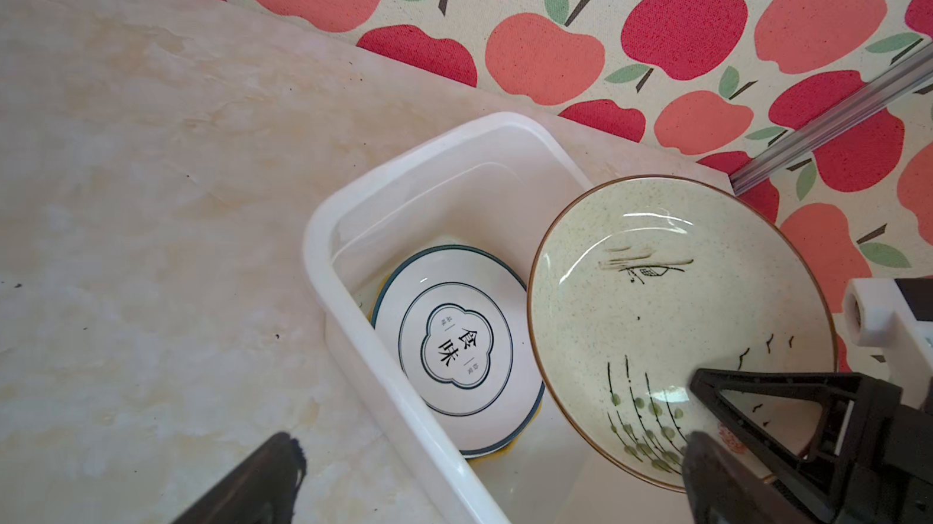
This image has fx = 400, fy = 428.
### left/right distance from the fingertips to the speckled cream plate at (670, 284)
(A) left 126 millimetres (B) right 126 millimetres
(B)

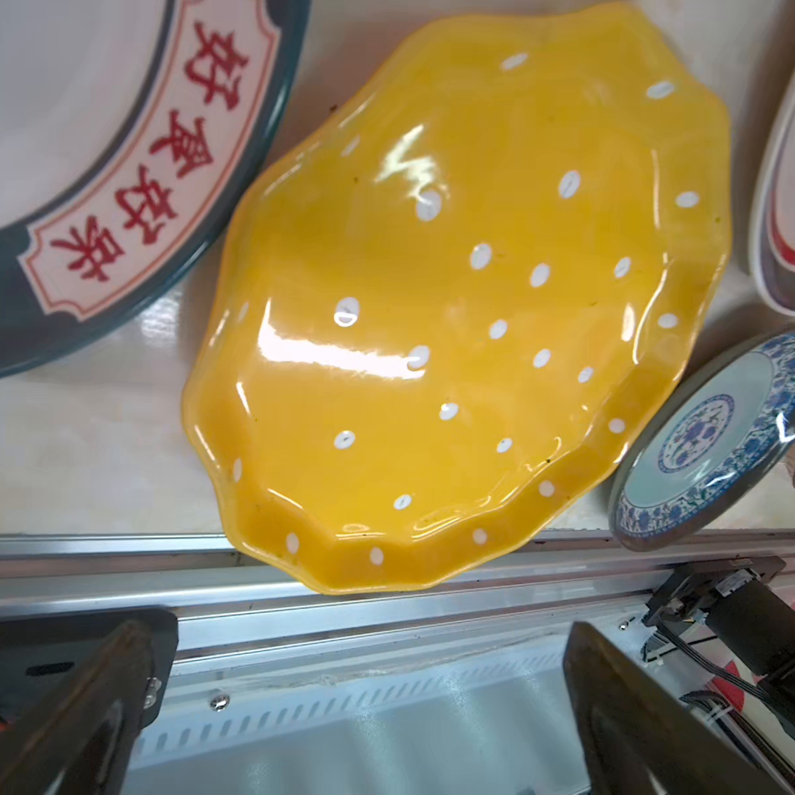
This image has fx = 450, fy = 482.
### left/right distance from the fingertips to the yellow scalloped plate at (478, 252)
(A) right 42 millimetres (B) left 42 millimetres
(A)

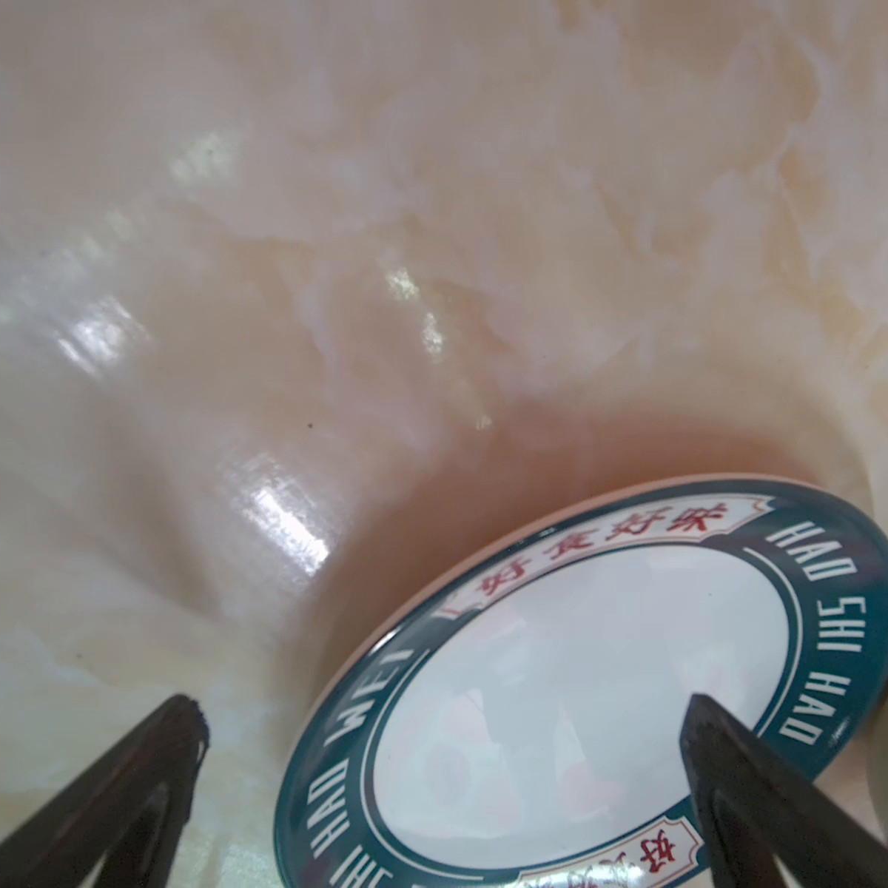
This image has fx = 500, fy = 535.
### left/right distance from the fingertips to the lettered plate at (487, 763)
right 15 millimetres

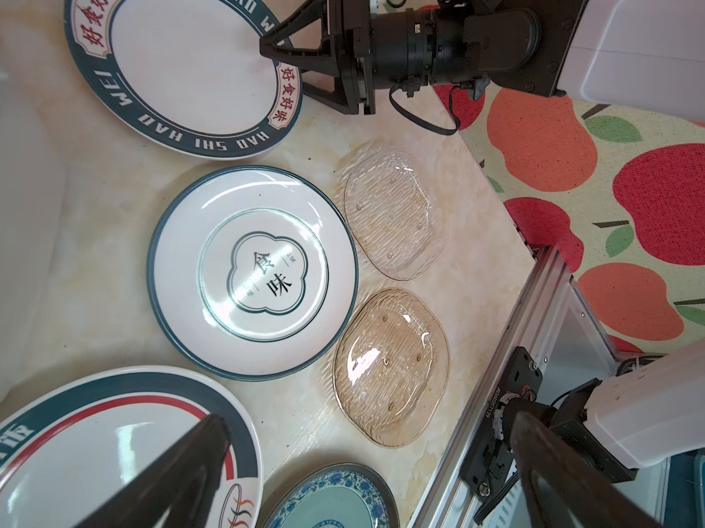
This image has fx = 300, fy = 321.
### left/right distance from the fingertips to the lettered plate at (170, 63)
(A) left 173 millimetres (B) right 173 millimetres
(A)

